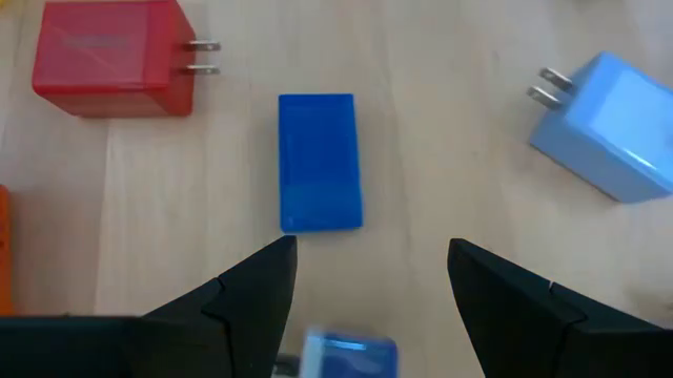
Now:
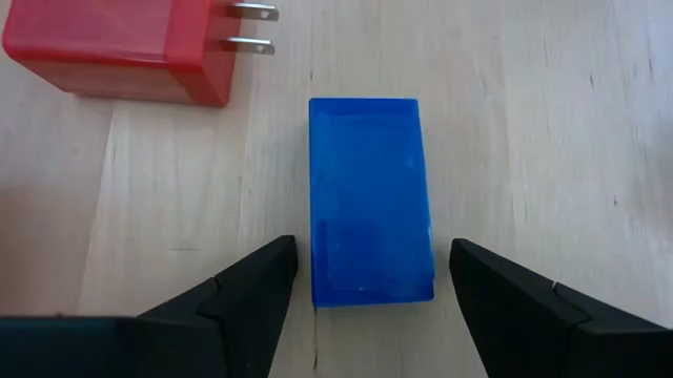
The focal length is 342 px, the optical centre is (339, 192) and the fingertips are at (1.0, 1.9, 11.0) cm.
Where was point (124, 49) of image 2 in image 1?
[113, 81]
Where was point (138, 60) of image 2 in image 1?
[124, 88]
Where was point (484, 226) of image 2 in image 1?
[388, 179]
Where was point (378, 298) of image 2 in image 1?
[326, 228]
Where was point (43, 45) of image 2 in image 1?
[57, 84]
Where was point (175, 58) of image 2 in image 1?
[150, 83]
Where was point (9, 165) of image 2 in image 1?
[36, 173]
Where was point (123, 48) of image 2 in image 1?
[112, 81]
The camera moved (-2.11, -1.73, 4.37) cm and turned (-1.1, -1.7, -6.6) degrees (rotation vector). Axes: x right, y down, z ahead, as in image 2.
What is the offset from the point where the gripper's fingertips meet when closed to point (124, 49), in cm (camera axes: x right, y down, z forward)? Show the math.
Same point in image 1: (113, 81)
Lens distortion: small, but the point shifts too little to triangulate reliably
Depth ≈ 9.4 cm
Right of the camera = (x − centre x) × depth / focal length = (124 − 339) × 9.4 / 342 = -5.9 cm
Down from the camera = (y − centre y) × depth / focal length = (49 − 192) × 9.4 / 342 = -3.9 cm
From the fingertips = (right, down, depth) − fingertips = (-5.9, -3.9, 9.4) − (1.0, 1.9, 11.0) = (-6.9, -5.8, -1.6) cm
Between the fingers? no
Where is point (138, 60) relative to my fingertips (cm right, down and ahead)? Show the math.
Same point in image 1: (124, 88)
Lens distortion: small, but the point shifts too little to triangulate reliably
Depth ≈ 9.4 cm
Right of the camera = (x − centre x) × depth / focal length = (138 − 339) × 9.4 / 342 = -5.5 cm
Down from the camera = (y − centre y) × depth / focal length = (60 − 192) × 9.4 / 342 = -3.6 cm
From the fingertips = (right, down, depth) − fingertips = (-5.5, -3.6, 9.4) − (1.0, 1.9, 11.0) = (-6.5, -5.5, -1.6) cm
Between the fingers? no
